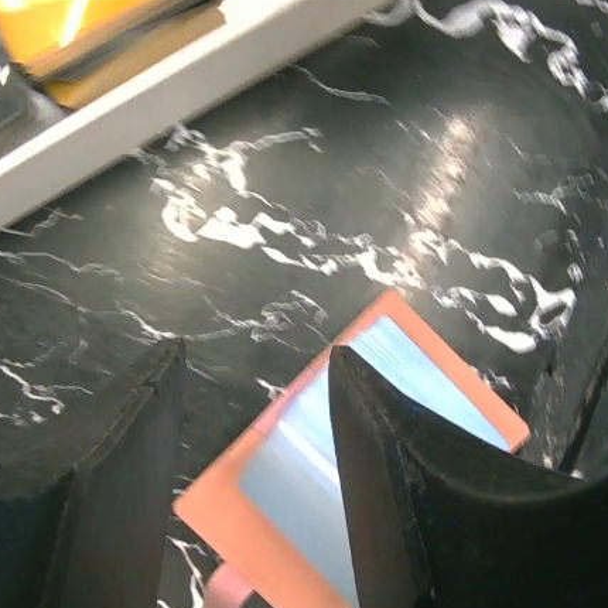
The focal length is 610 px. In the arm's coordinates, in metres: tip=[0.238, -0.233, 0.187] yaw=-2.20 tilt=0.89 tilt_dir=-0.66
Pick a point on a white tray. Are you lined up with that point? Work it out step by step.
White tray: pixel (287, 13)
Where the gripper would land if it went straight down: (245, 323)
Offset right in the picture ≈ 0.016 m
Offset up in the picture ≈ 0.129 m
Picture right, in the arm's axes = (cos(yaw), sin(yaw)) = (cos(-2.20), sin(-2.20)) = (-0.589, -0.808)
Picture up, in the arm's axes = (-sin(yaw), cos(yaw)) = (0.808, -0.589)
Move = offset right × picture right + offset up × picture up = 0.016 × (-0.589, -0.808) + 0.129 × (0.808, -0.589) = (0.095, -0.089) m
Goal = tip + move = (0.238, -0.233) + (0.095, -0.089) = (0.333, -0.322) m
Distance to move = √(0.095² + (-0.089)²) = 0.130 m
Lined up (within 0.02 m)? 0.130 ≥ 0.02, so no
